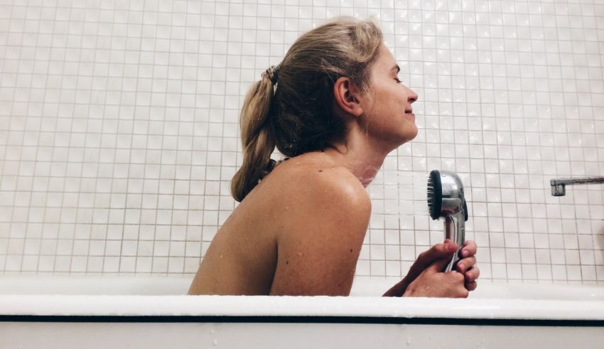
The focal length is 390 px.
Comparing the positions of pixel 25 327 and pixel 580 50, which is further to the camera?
pixel 580 50

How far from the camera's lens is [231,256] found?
0.64m

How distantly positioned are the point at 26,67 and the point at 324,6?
1096 millimetres

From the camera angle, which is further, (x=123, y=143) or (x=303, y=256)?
(x=123, y=143)

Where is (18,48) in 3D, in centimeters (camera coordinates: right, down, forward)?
(-102, -45, 139)

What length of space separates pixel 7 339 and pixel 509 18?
1.70m

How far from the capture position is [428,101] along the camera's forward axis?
1.38 m

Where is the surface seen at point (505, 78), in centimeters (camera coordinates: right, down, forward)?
(75, -35, 142)

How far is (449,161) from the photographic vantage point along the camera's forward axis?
134cm

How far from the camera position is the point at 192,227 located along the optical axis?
127cm

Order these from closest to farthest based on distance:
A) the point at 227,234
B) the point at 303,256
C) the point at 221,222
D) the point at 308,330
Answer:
the point at 308,330
the point at 303,256
the point at 227,234
the point at 221,222

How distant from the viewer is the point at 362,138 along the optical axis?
779 mm

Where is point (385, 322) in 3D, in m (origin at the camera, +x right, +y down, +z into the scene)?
(0.08, 0.14, 0.38)

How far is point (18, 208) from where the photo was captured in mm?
1289

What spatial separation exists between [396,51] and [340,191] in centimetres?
101

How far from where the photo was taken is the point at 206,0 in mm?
1438

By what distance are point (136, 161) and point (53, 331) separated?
3.32ft

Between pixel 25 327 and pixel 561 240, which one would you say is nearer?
pixel 25 327

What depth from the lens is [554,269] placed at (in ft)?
4.23

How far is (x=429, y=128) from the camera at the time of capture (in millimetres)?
1360

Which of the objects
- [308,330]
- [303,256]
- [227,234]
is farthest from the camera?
[227,234]

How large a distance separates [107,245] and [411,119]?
1.03 metres

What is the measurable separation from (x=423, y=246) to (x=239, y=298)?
101 cm
